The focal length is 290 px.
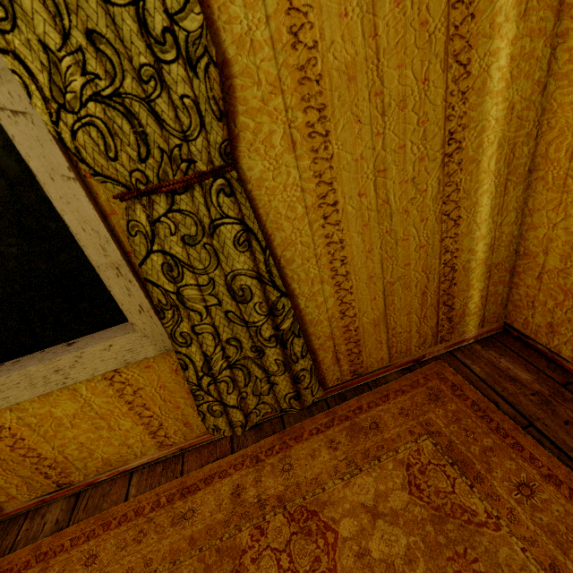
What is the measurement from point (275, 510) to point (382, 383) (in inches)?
28.7

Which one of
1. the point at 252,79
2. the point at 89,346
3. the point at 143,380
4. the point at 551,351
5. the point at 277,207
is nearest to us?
the point at 252,79

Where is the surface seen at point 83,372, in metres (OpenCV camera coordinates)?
(-0.73, 0.31, 1.04)

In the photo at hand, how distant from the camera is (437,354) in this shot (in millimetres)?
1500

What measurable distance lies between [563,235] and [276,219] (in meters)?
1.10

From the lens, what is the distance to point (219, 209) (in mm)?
815

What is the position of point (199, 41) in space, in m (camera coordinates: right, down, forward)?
(-0.20, -0.55, 0.65)

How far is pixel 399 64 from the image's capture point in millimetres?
857

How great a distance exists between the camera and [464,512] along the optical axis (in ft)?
3.06

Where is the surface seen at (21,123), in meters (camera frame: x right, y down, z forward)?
(-0.65, -0.40, 0.71)

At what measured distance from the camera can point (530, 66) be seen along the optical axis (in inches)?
37.4

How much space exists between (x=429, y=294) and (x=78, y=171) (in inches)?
53.8

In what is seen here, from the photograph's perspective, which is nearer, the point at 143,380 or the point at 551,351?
the point at 143,380

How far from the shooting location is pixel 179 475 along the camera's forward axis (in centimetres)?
128

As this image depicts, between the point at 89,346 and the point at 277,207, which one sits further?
the point at 89,346

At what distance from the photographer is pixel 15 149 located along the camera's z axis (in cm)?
81

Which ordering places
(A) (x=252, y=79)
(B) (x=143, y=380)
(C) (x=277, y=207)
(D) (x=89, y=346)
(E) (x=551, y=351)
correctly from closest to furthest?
(A) (x=252, y=79) → (C) (x=277, y=207) → (D) (x=89, y=346) → (B) (x=143, y=380) → (E) (x=551, y=351)

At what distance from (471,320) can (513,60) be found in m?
1.06

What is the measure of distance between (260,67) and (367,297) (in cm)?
88

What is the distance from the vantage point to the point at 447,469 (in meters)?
1.04

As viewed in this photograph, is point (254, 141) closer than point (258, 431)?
Yes

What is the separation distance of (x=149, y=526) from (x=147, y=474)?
0.24 m

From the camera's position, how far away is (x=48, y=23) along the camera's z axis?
564mm
